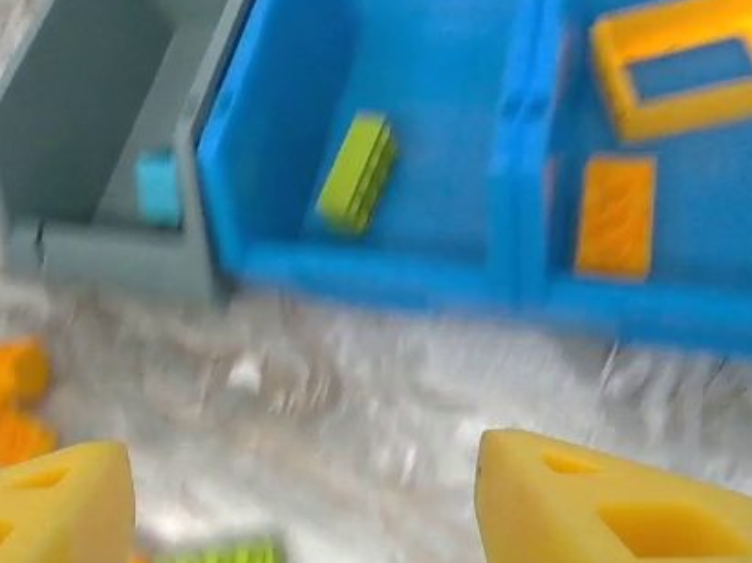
Q1. Sweeping your gaze up the frame from its lower edge, which would you notice first, the orange lego seen at 615,225 or the orange stud brick seen at 10,370?
A1. The orange stud brick.

Q2. On a slide of this picture viewed from its reverse side, which way from the orange lego seen at 615,225 is the orange stud brick seen at 10,370, left or right?
A2. Right.

Q3. If you crop this photo a little at a time from the top edge, which of the orange stud brick seen at 10,370 or the orange lego seen at 615,225 gets cut off first?
A3. The orange lego.

Q4. If a robot asked for the item further right, in the camera's view, chose wrongly, which did it take, the orange stud brick seen at 10,370 or the eight-stud lime green brick seen at 355,180?
A4. The orange stud brick.

Q5. If a marble started at the orange lego seen at 615,225 and rolled straight toward the right edge of the photo, would it cross the photo's centre line?
A5. No.

